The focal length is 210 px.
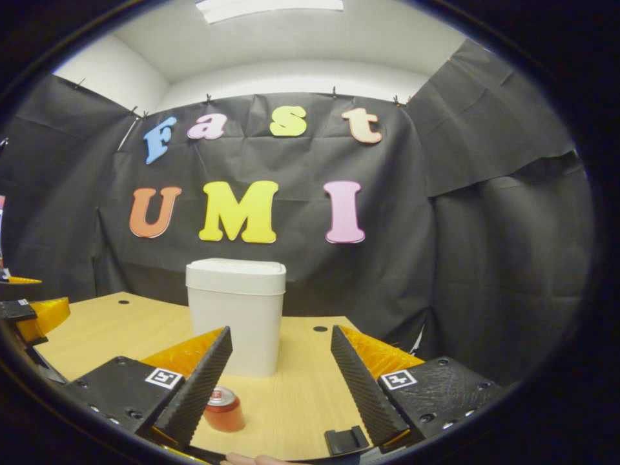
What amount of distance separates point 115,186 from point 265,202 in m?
0.956

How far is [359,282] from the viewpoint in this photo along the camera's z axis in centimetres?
85.2

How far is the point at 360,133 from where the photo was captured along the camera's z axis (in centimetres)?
91.9

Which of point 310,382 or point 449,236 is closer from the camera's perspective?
point 310,382

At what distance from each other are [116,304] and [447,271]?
56.41 inches

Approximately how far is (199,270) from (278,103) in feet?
3.667

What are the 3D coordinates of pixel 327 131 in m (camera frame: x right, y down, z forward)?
(0.104, -0.579, 0.932)

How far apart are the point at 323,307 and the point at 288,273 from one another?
229mm

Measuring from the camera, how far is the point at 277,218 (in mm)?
876

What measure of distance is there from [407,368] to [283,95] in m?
1.366

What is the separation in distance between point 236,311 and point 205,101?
4.468 feet

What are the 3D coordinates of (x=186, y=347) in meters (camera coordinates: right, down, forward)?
(-0.075, 0.082, 0.093)

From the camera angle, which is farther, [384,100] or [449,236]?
[384,100]

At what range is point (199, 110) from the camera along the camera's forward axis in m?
0.909

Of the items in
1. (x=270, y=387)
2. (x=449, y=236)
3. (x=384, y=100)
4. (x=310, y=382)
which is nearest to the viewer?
(x=270, y=387)

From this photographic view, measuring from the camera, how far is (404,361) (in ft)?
0.278

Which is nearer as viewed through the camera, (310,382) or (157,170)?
(310,382)

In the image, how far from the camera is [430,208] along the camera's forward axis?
2.734 ft

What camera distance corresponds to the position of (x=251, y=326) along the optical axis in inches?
13.54

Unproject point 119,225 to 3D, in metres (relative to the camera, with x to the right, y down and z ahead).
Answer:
(-1.018, -0.061, 0.756)

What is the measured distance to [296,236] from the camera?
0.861m

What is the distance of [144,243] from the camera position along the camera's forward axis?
77.4 centimetres

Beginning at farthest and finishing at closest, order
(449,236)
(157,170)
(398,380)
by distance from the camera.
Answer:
1. (157,170)
2. (449,236)
3. (398,380)
